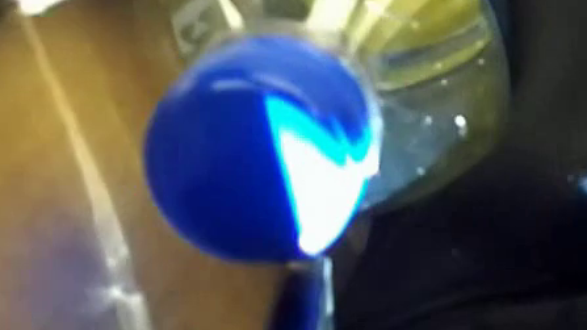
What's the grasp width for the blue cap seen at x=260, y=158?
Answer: Around 3.0 cm.
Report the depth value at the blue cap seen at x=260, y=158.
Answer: Around 12.9 cm.
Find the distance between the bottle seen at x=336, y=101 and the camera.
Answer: Around 13.2 cm.
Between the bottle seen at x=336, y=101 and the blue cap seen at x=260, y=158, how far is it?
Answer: Around 1.3 cm.
